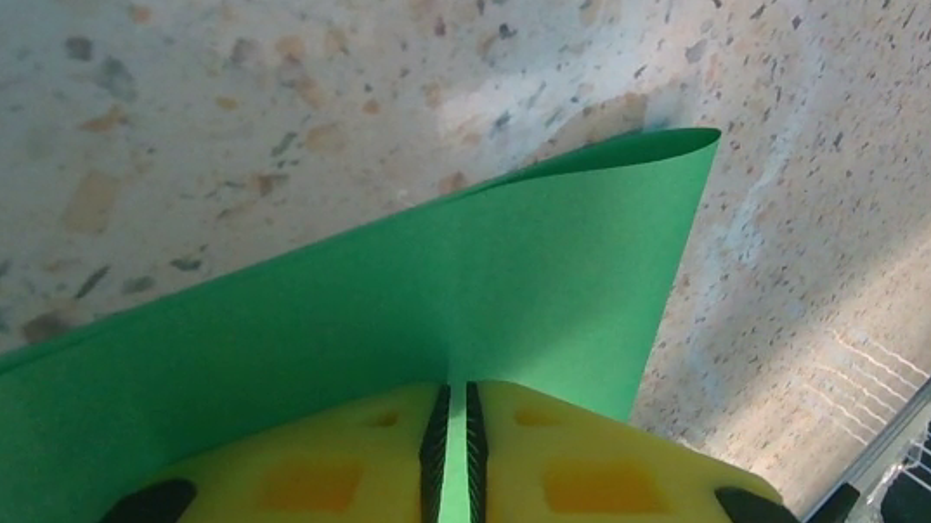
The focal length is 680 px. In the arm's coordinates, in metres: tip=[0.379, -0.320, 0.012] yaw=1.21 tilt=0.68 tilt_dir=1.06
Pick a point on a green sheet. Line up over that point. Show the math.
Green sheet: pixel (531, 276)
Going straight down, the gripper lands at: (452, 408)
Gap right in the picture ≈ 0.014 m
Gap up in the picture ≈ 0.018 m
Picture right, in the arm's axes = (cos(yaw), sin(yaw)) = (cos(1.21), sin(1.21)) = (0.353, 0.936)
Picture up, in the arm's axes = (-sin(yaw), cos(yaw)) = (-0.936, 0.353)
Move = gap right × picture right + gap up × picture up = 0.014 × (0.353, 0.936) + 0.018 × (-0.936, 0.353) = (-0.012, 0.019) m
New position = tip + move = (0.379, -0.320) + (-0.012, 0.019) = (0.367, -0.301) m
Length of the move = √((-0.012)² + 0.019²) = 0.022 m
Lined up before moving (within 0.02 m)? 0.022 ≥ 0.02, so no
